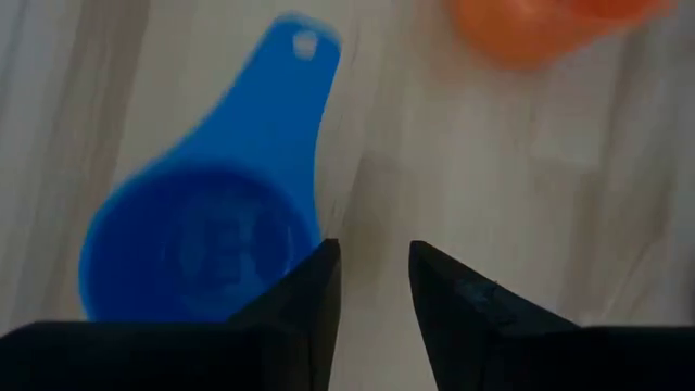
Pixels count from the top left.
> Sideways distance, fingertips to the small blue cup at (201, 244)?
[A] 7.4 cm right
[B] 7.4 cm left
[B]
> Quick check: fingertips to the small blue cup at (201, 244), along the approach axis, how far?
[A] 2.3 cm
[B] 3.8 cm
[B]
